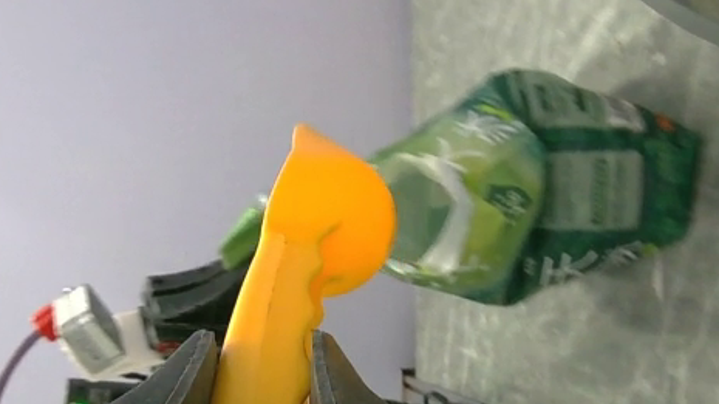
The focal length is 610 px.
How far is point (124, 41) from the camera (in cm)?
91.5
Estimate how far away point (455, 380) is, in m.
0.723
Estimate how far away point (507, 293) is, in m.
0.399
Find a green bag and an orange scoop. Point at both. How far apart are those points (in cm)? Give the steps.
Green bag: at (546, 183), depth ~ 36.0 cm
Orange scoop: at (327, 234), depth ~ 18.9 cm
Gap across the image ~ 14.8 cm
Depth gap = 36.0 - 18.9 = 17.1 cm
Distance = sqrt(gap across the image**2 + depth gap**2) = sqrt(14.8**2 + 17.1**2) = 22.6 cm
